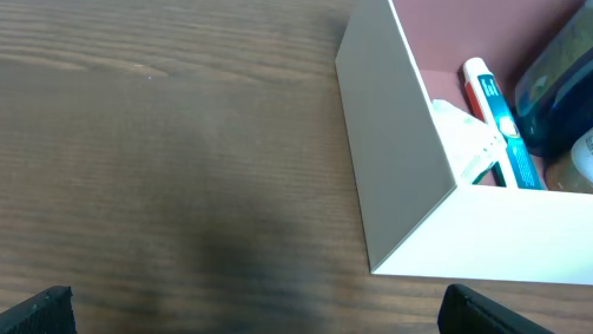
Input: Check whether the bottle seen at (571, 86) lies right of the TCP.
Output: Yes.
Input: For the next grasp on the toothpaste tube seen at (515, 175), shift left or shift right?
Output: right
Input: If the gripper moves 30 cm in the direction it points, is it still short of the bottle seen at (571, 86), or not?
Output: No.
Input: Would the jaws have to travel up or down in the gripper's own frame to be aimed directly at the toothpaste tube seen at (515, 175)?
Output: down
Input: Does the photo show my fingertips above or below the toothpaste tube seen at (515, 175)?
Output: Below.
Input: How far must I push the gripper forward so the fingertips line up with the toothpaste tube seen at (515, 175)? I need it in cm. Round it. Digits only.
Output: 16
